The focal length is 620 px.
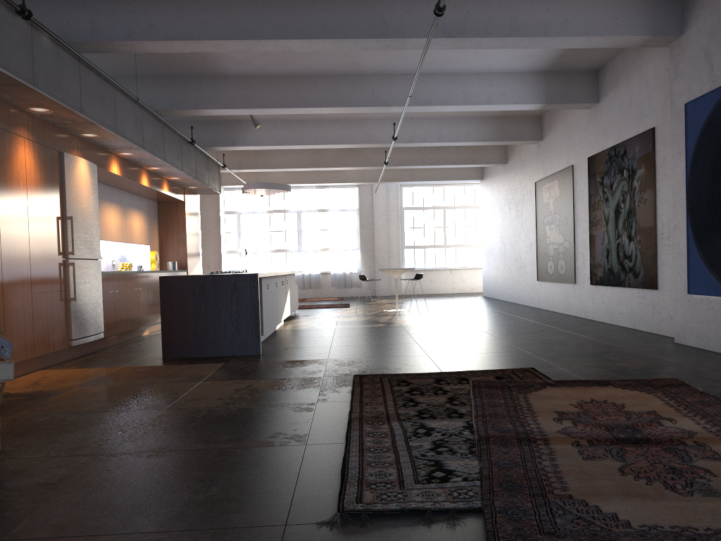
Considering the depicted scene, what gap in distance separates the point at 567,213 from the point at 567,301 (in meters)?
1.61

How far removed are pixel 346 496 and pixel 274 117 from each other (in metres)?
10.6

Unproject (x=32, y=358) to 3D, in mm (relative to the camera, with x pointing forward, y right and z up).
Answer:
(6567, -3731, -787)

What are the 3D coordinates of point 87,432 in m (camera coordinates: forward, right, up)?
(3.95, -1.90, -0.94)

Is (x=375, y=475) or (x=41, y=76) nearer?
(x=375, y=475)

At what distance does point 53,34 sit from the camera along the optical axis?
5.87 m

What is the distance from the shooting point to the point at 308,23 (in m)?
6.72

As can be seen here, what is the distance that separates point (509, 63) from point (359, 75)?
7.47ft

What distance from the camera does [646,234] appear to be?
8394 millimetres

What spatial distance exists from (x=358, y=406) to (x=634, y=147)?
625cm

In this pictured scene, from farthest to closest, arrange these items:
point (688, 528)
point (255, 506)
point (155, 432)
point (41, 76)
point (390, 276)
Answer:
point (390, 276) > point (41, 76) > point (155, 432) > point (255, 506) > point (688, 528)

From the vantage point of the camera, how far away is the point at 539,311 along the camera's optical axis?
12.6 meters

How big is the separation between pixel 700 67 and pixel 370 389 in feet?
16.2

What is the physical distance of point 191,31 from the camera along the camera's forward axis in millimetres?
6651

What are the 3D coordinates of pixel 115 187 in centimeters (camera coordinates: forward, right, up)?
(1033, -450, 160)

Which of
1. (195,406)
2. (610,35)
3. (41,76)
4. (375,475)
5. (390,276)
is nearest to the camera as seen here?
(375,475)

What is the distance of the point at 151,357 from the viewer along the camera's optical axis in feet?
24.3

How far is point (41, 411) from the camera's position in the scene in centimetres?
461

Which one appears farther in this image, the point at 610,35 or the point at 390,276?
the point at 390,276

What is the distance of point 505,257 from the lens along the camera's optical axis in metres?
16.1

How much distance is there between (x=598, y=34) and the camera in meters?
6.91

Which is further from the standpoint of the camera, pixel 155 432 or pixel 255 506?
pixel 155 432

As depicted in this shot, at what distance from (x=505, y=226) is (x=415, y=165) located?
2.79 meters
